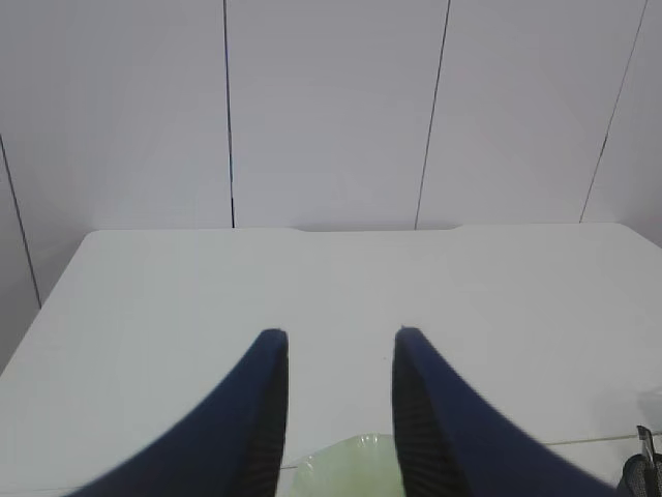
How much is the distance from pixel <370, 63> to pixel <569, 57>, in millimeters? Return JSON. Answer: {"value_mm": 358}
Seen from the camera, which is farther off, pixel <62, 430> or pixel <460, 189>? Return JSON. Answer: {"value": "pixel <460, 189>"}
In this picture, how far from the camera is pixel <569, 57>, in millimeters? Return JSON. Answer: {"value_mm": 910}
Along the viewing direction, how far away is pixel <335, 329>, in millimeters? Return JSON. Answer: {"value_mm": 725}
